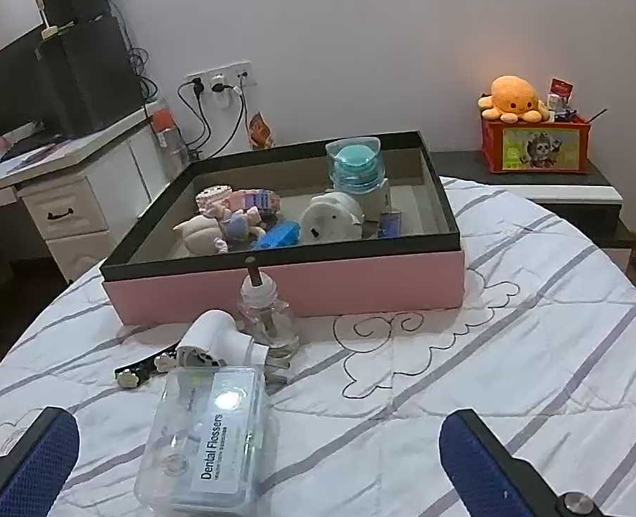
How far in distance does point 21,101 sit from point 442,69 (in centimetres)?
155.2

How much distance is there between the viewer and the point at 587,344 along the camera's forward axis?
0.790 feet

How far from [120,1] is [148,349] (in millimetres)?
1490

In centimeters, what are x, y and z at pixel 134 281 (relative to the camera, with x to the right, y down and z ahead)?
(-14.3, 1.7, 31.8)

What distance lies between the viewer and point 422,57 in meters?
1.25

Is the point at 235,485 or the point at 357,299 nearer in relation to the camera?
the point at 235,485

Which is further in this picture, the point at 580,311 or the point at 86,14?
the point at 86,14

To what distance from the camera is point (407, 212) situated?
42.2 cm

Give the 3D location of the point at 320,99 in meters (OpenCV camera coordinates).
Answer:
(0.021, -0.531, 1.379)

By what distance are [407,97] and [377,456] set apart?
1.31 m

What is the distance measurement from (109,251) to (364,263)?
1.13 metres

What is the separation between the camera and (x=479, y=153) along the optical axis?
1336 millimetres

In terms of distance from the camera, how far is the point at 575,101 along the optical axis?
1199mm

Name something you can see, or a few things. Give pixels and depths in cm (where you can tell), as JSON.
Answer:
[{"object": "clear floss box", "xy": [209, 441]}, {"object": "pink tray", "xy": [285, 280], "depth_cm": 30.3}, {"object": "round table", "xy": [509, 371], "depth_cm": 24.0}, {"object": "small glass bottle", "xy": [260, 312]}]

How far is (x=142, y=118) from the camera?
1337 millimetres

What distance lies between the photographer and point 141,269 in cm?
31.4

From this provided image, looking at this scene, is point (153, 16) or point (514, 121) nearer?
point (514, 121)

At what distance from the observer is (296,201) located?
481 millimetres
